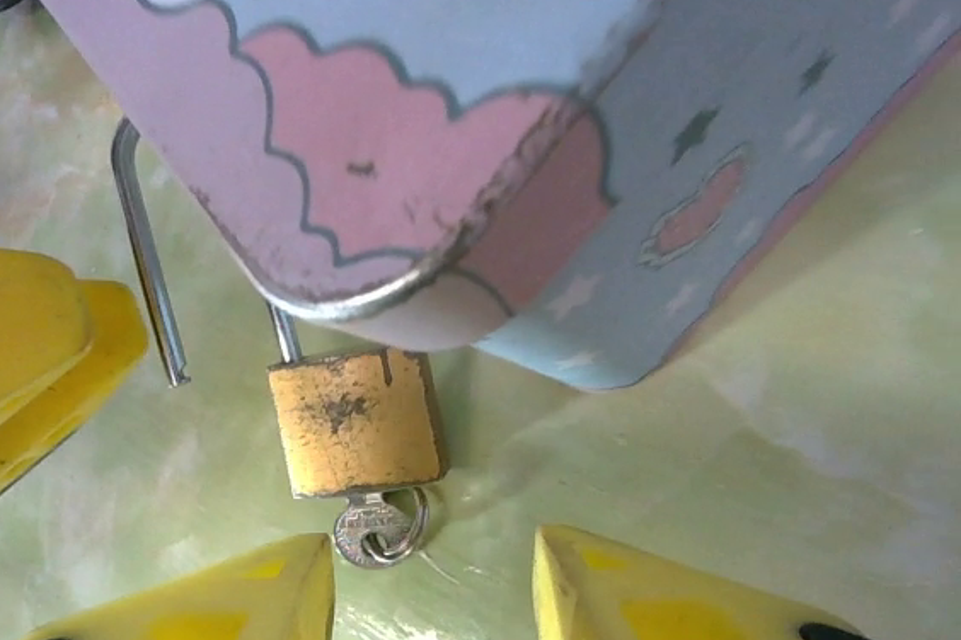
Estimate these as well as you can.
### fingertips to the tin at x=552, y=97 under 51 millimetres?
No.

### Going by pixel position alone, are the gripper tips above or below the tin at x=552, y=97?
Below.

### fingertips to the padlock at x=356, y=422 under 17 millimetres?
No.

